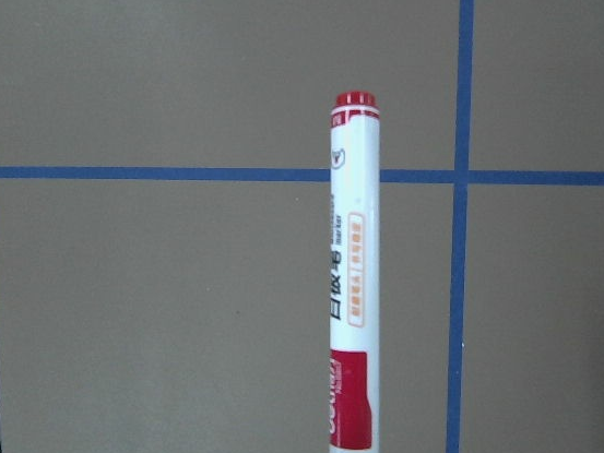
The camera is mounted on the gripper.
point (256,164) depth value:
39.9 cm
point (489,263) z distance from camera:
37.3 cm
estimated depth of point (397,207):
38.2 cm
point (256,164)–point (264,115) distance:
3.9 cm
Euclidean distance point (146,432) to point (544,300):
34.3 cm
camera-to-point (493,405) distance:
38.3 cm
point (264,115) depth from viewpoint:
39.4 cm
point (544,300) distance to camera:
36.9 cm
